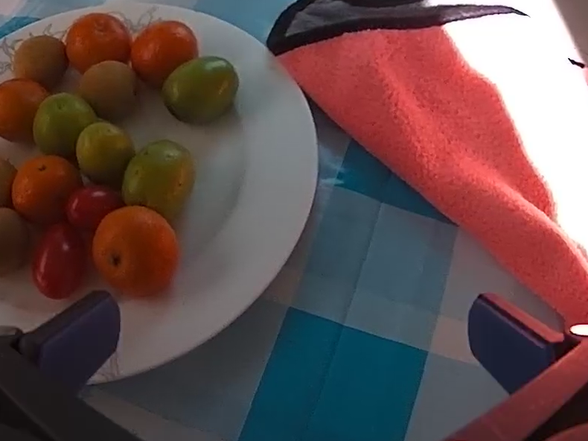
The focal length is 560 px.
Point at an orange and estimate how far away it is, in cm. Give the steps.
Position in the image: (137, 252)
Endpoints: (94, 235), (177, 266)
Apparent size = √((177 − 94)² + (266 − 235)²) = 89 px
Physical size ≈ 3.2 cm
Distance = focal length × physical size / apparent size = 560 × 3.2 / 89 = 20.1 cm
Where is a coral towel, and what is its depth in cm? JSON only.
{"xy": [513, 138], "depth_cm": 22.5}
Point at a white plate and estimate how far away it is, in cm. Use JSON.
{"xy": [240, 223], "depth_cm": 21.5}
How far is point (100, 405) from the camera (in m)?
0.180
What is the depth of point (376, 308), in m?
0.206
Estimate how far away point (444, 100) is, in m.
0.238
